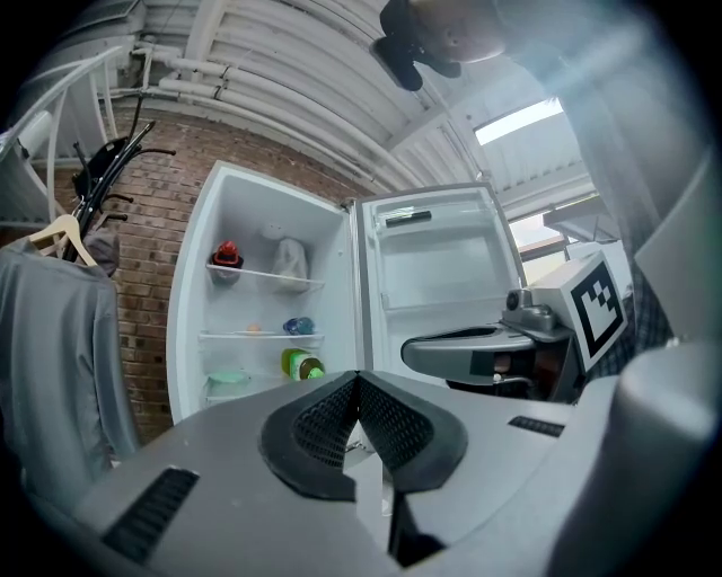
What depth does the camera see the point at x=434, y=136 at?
The camera is 140.1cm from the point at x=434, y=136.
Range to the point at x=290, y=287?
Maybe 70.9cm.
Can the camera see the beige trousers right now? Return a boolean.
false
